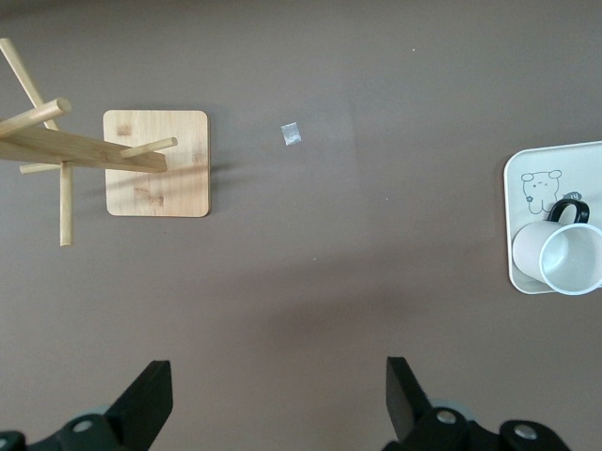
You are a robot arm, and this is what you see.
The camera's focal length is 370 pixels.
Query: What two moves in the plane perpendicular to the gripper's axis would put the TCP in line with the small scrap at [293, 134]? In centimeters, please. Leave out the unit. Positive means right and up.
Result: (-0.7, 17.1)
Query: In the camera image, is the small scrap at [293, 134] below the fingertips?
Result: no
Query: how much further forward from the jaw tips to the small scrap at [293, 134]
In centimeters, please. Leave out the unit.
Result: 40.2
